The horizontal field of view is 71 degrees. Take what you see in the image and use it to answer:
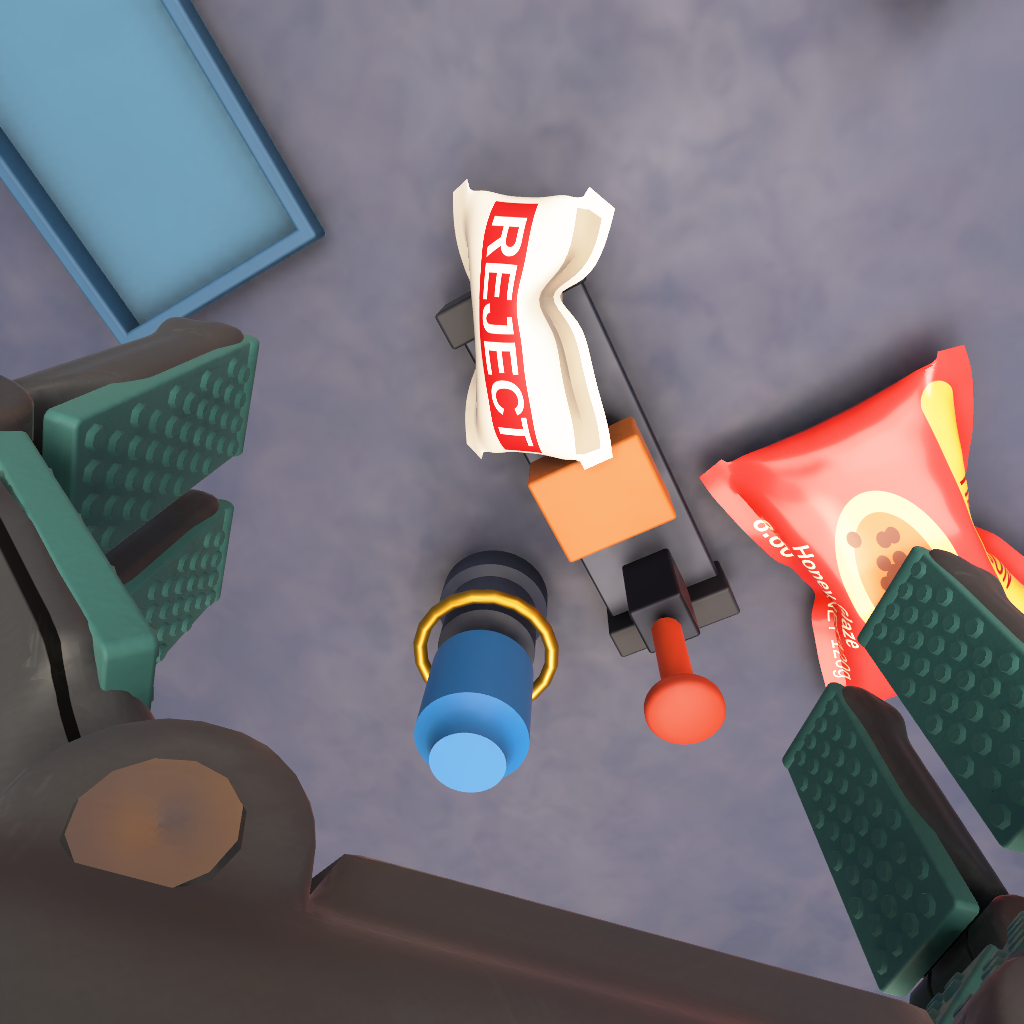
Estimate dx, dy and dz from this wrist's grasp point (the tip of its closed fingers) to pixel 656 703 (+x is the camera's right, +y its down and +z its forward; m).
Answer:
(0.057, 0.074, 0.191)

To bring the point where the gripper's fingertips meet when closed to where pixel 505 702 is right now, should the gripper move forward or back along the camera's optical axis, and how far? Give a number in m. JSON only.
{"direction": "forward", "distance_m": 0.210}

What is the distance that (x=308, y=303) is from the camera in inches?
15.69

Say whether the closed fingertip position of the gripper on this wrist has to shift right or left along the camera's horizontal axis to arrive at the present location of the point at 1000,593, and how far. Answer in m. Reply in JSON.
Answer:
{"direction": "right", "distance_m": 0.069}

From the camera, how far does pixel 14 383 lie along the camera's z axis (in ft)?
0.243

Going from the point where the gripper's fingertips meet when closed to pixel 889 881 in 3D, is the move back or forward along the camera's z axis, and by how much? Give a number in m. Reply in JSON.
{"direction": "back", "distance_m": 0.023}

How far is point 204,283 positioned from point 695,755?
0.438 metres

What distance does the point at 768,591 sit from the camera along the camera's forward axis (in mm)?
454

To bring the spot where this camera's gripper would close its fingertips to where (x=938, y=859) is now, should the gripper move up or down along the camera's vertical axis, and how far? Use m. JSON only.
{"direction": "down", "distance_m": 0.037}

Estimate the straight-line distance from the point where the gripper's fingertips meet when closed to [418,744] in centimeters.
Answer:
25.0

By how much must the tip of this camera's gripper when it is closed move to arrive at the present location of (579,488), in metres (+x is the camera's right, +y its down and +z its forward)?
(0.027, -0.022, 0.229)

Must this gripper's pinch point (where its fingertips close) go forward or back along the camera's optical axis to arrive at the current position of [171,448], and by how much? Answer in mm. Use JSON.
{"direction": "back", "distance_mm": 34}

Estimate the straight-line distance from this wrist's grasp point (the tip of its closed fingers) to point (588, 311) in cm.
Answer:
27.2

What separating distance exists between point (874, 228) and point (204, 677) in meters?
0.500

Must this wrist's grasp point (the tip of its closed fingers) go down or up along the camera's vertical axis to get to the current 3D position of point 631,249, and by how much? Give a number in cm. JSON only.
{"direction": "up", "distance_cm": 14.7}

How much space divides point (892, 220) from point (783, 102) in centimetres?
8.1

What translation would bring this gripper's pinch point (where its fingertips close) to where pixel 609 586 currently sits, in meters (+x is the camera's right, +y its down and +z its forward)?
(0.053, 0.035, 0.311)

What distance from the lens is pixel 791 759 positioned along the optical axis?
0.455 ft

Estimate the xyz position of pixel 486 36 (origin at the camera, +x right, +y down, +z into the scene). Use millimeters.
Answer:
(-12, -225, 341)

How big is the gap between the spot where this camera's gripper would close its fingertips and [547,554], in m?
0.326
